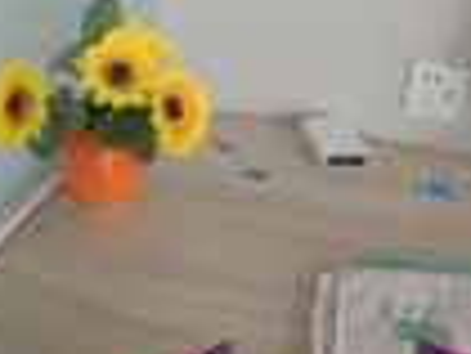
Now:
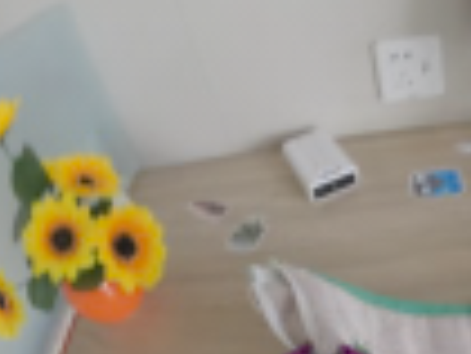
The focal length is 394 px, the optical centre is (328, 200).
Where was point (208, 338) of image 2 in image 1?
[196, 245]
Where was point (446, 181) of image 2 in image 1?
[442, 189]
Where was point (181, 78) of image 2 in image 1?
[237, 27]
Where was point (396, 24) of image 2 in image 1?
[438, 50]
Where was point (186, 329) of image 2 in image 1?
[174, 232]
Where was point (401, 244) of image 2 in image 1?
[399, 221]
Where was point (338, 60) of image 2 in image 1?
[379, 63]
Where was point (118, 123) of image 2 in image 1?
hidden
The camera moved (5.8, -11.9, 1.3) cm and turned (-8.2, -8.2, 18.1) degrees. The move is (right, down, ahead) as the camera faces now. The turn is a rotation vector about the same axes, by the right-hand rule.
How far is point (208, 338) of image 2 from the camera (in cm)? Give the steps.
In image 1: (196, 245)
Lens distortion: too large to triangulate
Estimated depth ≈ 36.4 cm
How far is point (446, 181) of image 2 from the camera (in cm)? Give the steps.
In image 1: (442, 189)
Lens distortion: small
Corrected for the turn = (442, 189) rotated by (8.2, 8.2, -18.1) degrees = (489, 84)
Disparity in y = 84 - 181 = -97 px
Pixels from centre = 84 - 200 = -116 px
Depth = (focal length · move down - pixels from centre · move ahead) / disparity = (394 · (-11.9) - (-116) · 1.3) / (-97) = (-4688.6 - (-150.8)) / (-97) = -4537.8 / (-97) = 46.8 cm
